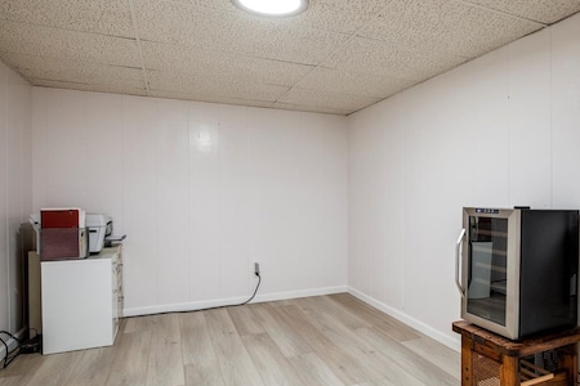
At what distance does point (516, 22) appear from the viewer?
2189 millimetres

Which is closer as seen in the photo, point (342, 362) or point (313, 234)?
point (342, 362)

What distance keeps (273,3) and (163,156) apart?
2732 millimetres

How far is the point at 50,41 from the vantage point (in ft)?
9.31

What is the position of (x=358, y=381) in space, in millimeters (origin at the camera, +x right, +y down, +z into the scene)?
(481, 1299, 2569)

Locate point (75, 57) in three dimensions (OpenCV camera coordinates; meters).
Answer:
(-1.60, -1.03, 3.14)

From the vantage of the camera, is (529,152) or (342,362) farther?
(342,362)

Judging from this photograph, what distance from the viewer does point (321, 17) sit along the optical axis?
226cm

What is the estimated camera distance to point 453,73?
9.96 ft

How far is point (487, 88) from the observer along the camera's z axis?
2688 millimetres

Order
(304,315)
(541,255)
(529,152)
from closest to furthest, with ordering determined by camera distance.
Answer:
1. (541,255)
2. (529,152)
3. (304,315)

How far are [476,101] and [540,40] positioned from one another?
61 centimetres

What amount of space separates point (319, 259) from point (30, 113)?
3370 millimetres

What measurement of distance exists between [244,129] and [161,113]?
2.92 feet

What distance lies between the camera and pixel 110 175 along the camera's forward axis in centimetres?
423

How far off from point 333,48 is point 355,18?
0.48m

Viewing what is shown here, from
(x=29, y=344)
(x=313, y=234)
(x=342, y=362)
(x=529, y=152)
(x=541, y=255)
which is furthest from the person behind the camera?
(x=313, y=234)

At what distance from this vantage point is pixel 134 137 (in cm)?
429

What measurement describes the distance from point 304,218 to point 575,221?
3.20 meters

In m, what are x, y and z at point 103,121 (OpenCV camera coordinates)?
(-1.89, -0.73, 4.22)

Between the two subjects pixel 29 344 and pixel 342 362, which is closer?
pixel 342 362

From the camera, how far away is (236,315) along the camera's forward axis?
413 cm

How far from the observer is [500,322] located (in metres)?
1.94
